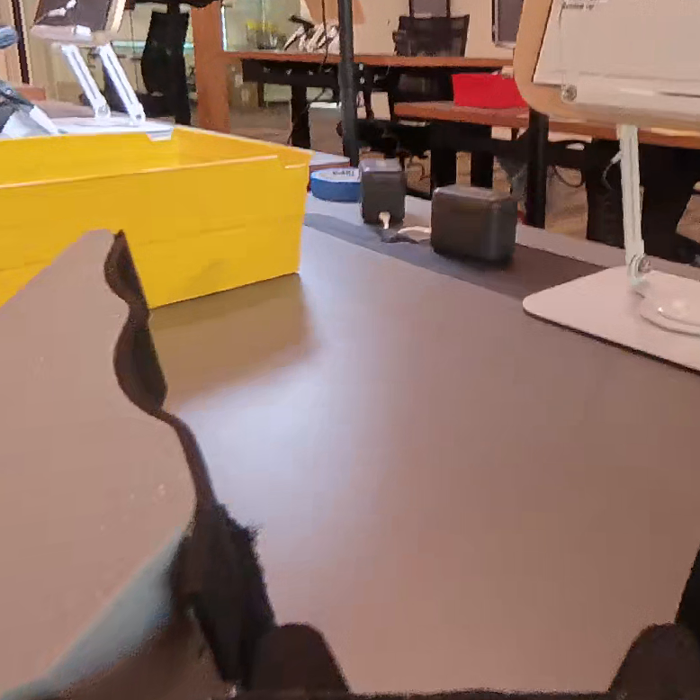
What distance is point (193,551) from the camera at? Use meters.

about 0.076 meters

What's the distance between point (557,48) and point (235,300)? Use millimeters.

about 310 millimeters

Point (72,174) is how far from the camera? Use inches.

about 26.9 inches

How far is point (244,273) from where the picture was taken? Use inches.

about 23.4 inches

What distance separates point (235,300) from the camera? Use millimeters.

about 575 millimeters

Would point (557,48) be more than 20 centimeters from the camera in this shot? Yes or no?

yes

